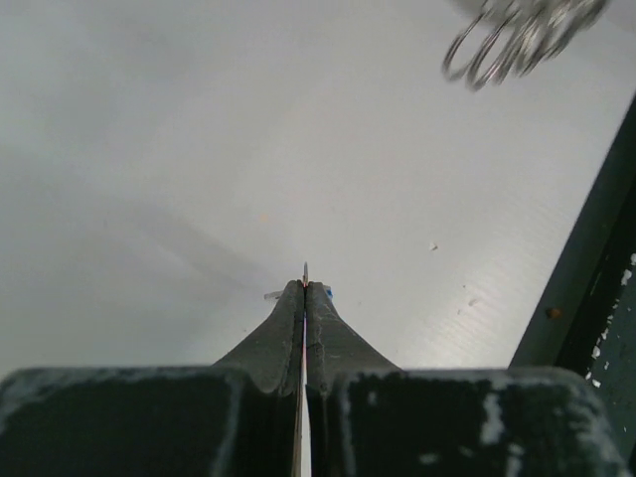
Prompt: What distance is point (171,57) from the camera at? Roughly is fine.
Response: 10 in

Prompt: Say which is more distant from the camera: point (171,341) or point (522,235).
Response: point (522,235)

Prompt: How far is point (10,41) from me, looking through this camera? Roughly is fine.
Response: 10 in

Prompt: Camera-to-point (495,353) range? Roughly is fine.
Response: 9 in

